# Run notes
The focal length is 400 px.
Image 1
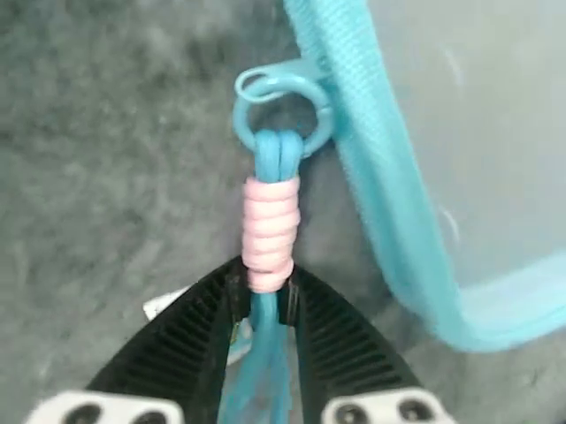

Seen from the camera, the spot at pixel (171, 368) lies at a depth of 3.3 inches.
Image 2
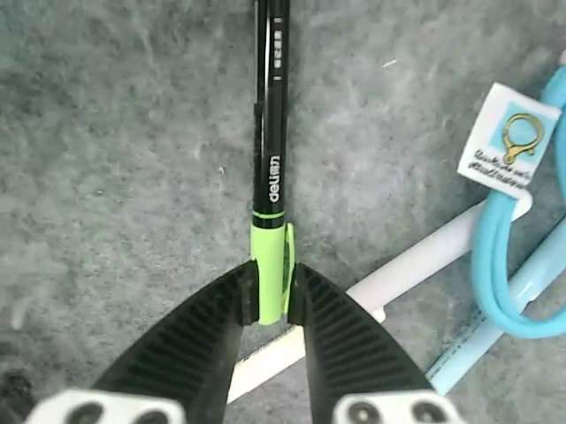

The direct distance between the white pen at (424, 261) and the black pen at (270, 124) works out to 2.9 inches.
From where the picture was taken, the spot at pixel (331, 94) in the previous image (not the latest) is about 3.8 inches away.
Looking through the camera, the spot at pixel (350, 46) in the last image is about 4.8 inches away.
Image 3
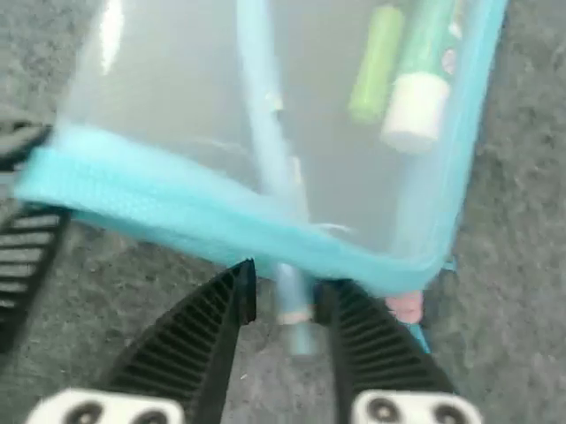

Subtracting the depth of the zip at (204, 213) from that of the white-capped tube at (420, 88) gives 2.3 inches.
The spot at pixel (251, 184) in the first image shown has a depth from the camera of 4.0 inches.
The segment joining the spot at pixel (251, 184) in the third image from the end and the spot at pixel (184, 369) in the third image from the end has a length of 1.8 inches.
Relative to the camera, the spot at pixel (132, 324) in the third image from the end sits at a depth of 4.9 inches.
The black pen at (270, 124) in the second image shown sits 4.5 inches from the camera.
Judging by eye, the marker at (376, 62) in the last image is 7.0 inches from the camera.
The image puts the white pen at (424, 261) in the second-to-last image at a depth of 5.6 inches.
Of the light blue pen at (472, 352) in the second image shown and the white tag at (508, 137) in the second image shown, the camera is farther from the light blue pen.
